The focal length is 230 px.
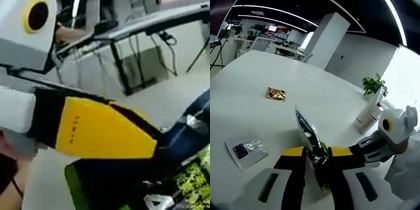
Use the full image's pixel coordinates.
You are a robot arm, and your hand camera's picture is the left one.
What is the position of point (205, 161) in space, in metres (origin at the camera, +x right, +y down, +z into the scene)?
(0.056, 0.031, 0.116)

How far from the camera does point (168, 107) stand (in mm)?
311

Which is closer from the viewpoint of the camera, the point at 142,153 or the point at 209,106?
the point at 142,153

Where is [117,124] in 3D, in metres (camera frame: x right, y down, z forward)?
(0.006, 0.010, 0.113)

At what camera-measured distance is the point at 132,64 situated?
182.2 centimetres

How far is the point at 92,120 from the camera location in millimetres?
114

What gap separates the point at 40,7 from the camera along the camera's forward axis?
16.5 centimetres

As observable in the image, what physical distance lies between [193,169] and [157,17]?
1.250 ft

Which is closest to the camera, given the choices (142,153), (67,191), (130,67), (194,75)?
(142,153)

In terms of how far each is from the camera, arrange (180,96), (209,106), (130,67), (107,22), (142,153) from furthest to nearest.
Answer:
(130,67)
(107,22)
(180,96)
(209,106)
(142,153)

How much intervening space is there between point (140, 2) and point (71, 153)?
518.9 cm

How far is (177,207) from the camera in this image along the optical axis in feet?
0.339

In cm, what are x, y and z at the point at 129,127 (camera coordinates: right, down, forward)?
(1.2, 1.1, 11.3)

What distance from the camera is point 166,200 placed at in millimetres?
107

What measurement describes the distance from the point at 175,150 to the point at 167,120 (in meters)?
0.163

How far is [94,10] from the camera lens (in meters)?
1.289

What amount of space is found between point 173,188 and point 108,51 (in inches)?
62.25

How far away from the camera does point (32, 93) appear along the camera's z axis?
0.391ft

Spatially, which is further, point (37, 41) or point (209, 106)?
point (37, 41)

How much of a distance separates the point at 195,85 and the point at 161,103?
72mm

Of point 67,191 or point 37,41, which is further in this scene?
point 67,191

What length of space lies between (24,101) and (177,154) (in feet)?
0.294

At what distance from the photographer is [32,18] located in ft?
0.538
